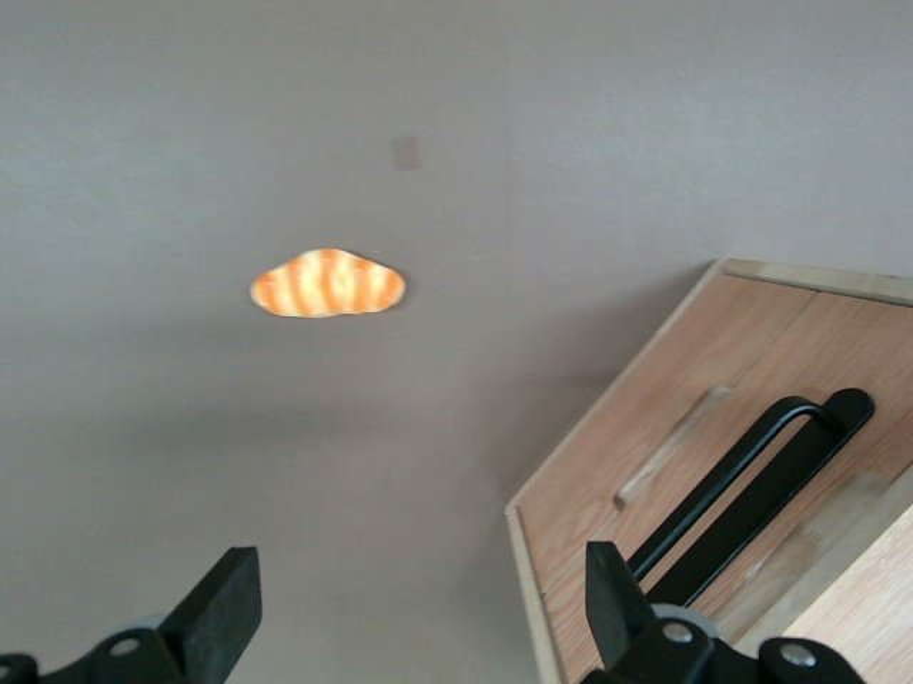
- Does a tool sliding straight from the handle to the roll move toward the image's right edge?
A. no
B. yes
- A
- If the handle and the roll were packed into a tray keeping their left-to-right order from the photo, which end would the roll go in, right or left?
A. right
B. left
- B
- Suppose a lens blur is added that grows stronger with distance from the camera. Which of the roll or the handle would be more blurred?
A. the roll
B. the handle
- A
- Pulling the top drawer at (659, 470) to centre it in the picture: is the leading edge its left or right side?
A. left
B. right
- A
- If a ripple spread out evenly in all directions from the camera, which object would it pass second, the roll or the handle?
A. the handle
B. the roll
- B
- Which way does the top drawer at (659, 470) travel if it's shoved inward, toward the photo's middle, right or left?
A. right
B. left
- B
